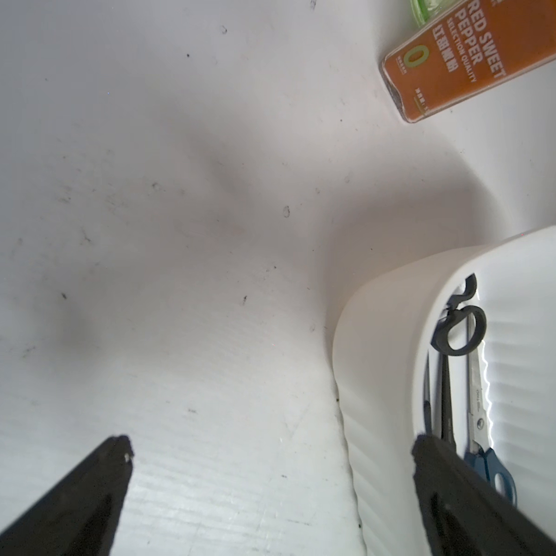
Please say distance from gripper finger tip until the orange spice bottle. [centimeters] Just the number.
18.7

